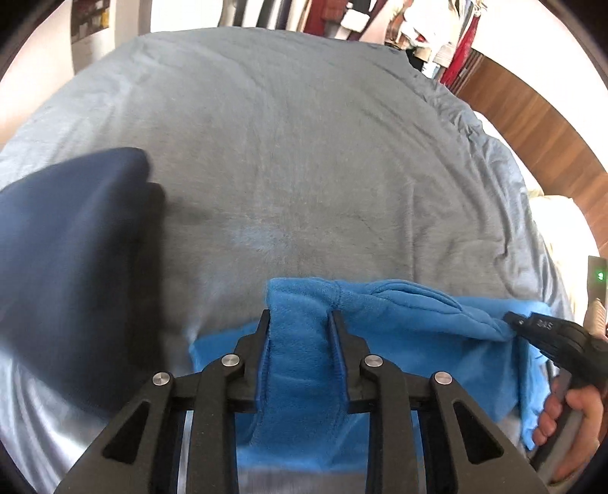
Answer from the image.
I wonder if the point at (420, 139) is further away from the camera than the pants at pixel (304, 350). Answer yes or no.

yes

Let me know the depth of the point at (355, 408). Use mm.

It's roughly 63 mm from the lens.

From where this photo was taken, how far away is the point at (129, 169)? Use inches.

The point at (129, 169) sits about 4.2 in away.

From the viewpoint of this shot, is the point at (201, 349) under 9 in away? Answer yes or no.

yes

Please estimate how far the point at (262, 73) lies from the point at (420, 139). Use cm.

36.0 cm

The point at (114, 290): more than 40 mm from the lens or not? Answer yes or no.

yes

